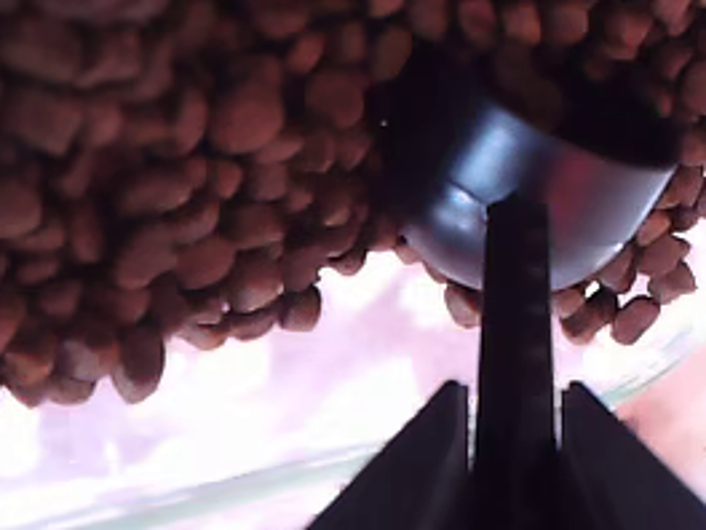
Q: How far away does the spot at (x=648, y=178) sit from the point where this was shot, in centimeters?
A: Roughly 16.3cm.
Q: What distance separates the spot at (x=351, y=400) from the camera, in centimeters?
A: Looks like 31.1cm.
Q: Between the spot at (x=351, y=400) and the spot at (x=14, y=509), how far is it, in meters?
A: About 0.083m apart.
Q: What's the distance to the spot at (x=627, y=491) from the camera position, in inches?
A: 4.0in, roughly.
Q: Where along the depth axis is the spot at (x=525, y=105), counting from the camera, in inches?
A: It's 6.2in away.
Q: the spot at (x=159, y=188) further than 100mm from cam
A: Yes.
